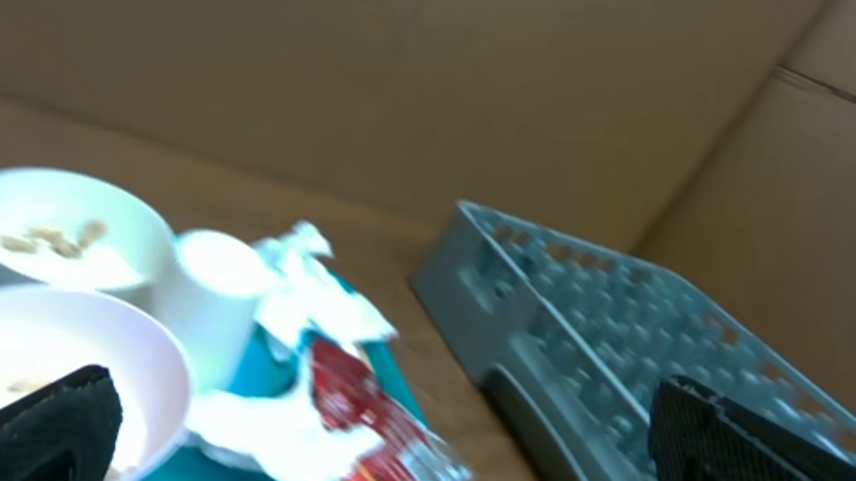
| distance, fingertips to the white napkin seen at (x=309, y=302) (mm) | 350 |
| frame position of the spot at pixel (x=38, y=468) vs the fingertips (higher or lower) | lower |
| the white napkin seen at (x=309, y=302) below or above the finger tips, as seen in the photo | above |
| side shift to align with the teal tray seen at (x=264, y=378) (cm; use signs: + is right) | -8.1 |
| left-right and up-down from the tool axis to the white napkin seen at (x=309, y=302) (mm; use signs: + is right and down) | (-60, 193) |
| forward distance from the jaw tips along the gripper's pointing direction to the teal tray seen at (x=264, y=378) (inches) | 8.3 |
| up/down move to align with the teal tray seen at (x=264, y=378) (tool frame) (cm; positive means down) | 20.0 |
